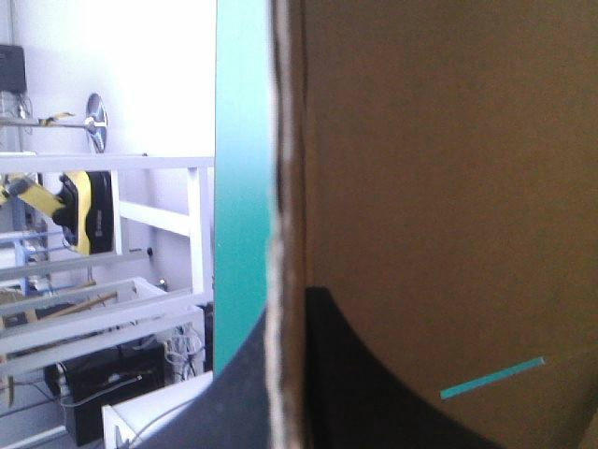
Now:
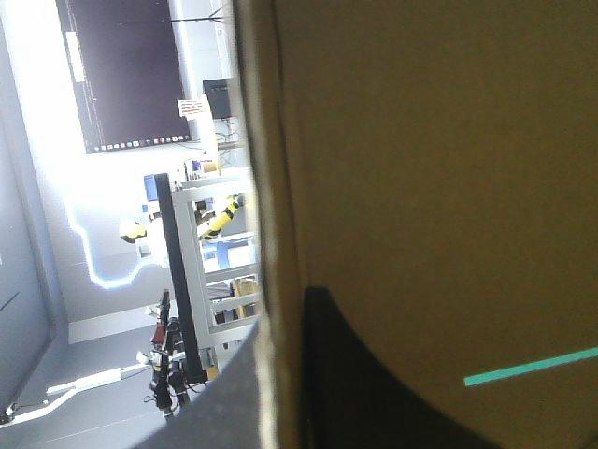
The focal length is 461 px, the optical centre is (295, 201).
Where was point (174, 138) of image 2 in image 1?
out of view
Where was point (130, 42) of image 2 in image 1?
out of view
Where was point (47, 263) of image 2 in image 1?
out of view
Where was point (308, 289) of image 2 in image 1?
on the gripper
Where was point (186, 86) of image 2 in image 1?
out of view
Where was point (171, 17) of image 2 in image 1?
out of view
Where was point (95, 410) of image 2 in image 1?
out of view
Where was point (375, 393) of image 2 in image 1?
on the gripper
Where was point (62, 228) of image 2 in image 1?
out of view
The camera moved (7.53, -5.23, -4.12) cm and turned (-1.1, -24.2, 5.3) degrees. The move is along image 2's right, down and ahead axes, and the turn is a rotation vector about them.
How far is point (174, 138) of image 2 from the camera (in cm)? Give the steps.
Same point in image 1: out of view, so can't triangulate
Estimated depth ≈ 509.9 cm
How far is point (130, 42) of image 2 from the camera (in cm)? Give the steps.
Same point in image 1: out of view, so can't triangulate
Estimated depth ≈ 481.9 cm
